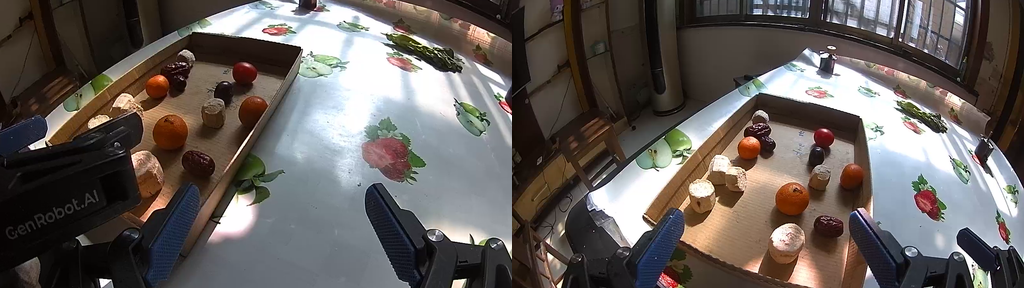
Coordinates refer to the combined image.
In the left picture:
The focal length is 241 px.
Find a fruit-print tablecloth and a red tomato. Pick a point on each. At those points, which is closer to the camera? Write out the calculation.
Fruit-print tablecloth: pixel (363, 123), depth ≈ 26.5 cm
Red tomato: pixel (244, 72), depth ≈ 29.5 cm
Comparison: 26.5 < 29.5
Closer: fruit-print tablecloth
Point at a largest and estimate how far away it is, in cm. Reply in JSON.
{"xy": [170, 131], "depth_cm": 20.1}
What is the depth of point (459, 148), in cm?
23.5
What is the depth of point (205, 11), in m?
1.620
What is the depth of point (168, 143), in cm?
20.3
